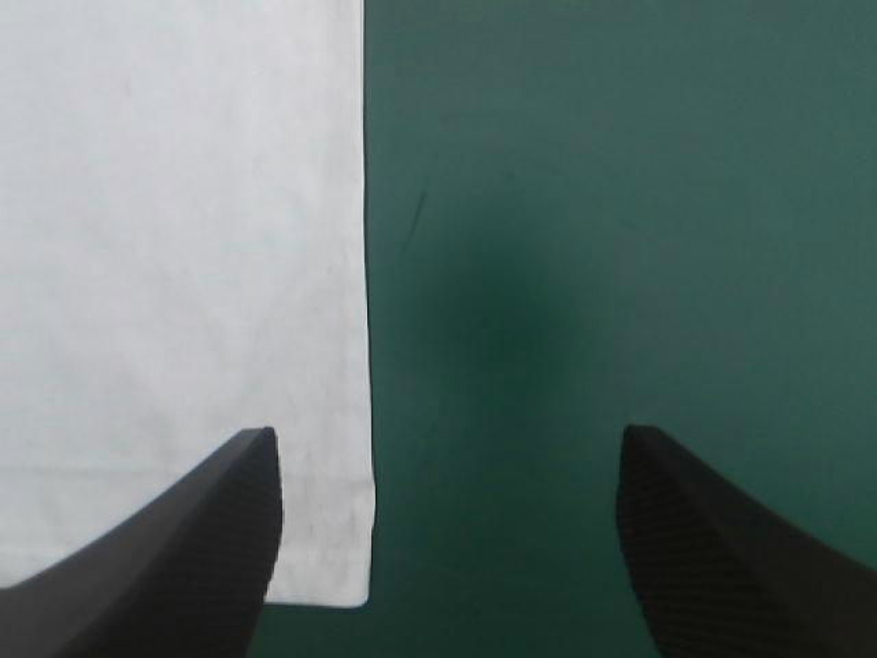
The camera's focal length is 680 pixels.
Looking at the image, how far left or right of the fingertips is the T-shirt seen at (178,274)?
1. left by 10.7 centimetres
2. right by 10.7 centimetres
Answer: 1. left by 10.7 centimetres
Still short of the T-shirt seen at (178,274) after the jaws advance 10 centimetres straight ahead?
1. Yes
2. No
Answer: 1. Yes
